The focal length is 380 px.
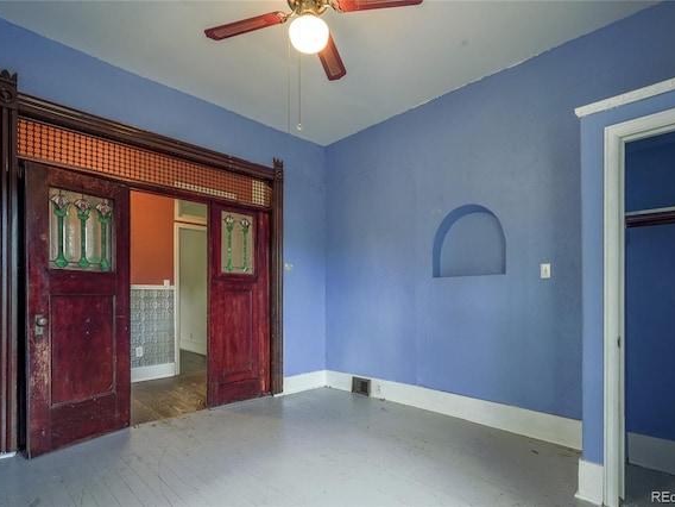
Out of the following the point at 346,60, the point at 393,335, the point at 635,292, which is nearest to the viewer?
the point at 635,292

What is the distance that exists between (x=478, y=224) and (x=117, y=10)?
10.9ft

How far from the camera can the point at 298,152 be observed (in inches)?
187

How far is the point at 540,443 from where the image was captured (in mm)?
2858

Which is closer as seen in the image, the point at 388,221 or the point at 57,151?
the point at 57,151

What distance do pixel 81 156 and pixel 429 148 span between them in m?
3.10

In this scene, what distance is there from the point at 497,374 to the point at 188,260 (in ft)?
18.4

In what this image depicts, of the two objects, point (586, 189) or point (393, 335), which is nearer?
point (586, 189)

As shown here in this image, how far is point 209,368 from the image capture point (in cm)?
390

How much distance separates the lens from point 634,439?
2.59 m

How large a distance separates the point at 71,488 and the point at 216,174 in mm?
2817

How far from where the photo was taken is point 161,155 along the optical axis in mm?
3593

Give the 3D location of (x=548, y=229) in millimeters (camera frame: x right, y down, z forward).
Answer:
(1682, -194, 2981)

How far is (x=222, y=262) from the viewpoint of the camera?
411 centimetres

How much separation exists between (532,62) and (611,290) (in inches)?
81.6

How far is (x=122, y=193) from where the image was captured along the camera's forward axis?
3.35m

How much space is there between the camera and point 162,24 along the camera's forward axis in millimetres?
2768

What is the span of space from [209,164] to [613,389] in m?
3.76

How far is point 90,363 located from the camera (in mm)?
3120

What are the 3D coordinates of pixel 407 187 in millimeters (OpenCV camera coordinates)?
(748, -705, 4050)

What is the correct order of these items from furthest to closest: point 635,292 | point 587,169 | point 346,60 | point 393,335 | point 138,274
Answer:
point 138,274
point 393,335
point 346,60
point 635,292
point 587,169

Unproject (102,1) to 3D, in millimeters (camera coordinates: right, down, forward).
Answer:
(-1548, -1661, 2562)

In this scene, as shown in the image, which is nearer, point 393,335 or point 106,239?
point 106,239
